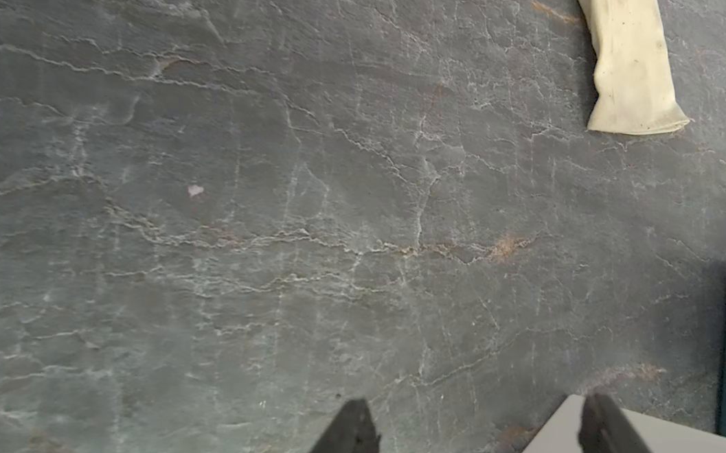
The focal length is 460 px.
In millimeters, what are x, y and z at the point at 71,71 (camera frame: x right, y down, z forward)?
(-106, -57, 199)

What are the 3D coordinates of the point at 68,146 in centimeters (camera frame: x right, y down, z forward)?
(-10.5, -3.0, 19.8)

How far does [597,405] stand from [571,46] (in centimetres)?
30.0

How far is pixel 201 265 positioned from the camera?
21.4 cm

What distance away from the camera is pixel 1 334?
0.627ft

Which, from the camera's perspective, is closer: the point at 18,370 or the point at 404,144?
the point at 18,370

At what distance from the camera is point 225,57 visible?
0.220 m

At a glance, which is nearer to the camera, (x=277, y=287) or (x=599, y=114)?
(x=277, y=287)

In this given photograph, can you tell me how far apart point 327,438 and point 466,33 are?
0.247m

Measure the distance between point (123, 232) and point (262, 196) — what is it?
0.051m

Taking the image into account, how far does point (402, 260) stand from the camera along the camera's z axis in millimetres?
250

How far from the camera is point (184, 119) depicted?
213mm

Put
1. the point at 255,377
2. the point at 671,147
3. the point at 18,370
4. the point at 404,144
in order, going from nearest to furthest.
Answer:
the point at 18,370, the point at 255,377, the point at 404,144, the point at 671,147

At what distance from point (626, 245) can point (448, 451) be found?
194 millimetres

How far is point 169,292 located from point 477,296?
0.152 m

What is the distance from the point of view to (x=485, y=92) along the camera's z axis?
0.914ft

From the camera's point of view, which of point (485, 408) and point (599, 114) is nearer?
point (485, 408)

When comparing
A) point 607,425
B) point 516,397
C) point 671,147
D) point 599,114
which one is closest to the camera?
point 607,425

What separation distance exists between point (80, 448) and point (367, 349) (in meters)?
0.108

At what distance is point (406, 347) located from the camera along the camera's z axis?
0.815 ft

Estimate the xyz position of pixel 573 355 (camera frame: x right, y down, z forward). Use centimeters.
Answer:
(14.1, 8.1, 29.6)

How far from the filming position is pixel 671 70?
370 millimetres

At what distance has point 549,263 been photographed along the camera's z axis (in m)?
0.293
